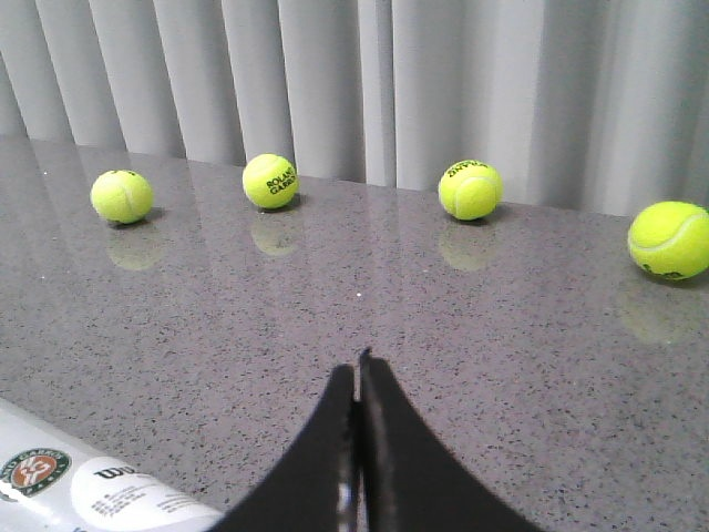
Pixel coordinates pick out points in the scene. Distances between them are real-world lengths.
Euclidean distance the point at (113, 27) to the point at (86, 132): 8.8 inches
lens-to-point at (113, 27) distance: 34.9 inches
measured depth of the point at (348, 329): 17.5 inches
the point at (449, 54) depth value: 25.3 inches
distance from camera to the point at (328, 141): 30.4 inches
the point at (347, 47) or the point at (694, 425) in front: The point at (694, 425)
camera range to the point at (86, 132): 40.3 inches
